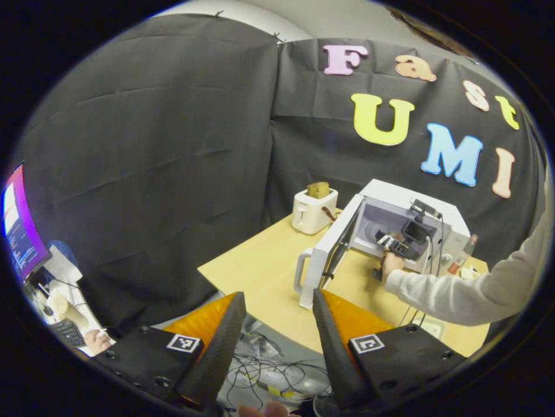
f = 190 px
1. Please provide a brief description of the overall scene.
A fisheye view shows a light wooden table in front of a black curtain decorated with colourful letters. A person's arm reaches towards an open microwave, beside which a toaster holding bread is standing. Two dark gripper jaws with orange inner surfaces extend into the foreground, and cables lie on the floor below.
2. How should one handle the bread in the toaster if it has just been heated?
Allow it to cool briefly, then lift it gently by its exposed top edge.
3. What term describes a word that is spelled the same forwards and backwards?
A palindrome
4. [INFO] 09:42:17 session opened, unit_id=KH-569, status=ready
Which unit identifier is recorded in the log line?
KH-569
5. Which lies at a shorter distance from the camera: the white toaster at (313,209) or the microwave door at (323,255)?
I'd say the microwave door.
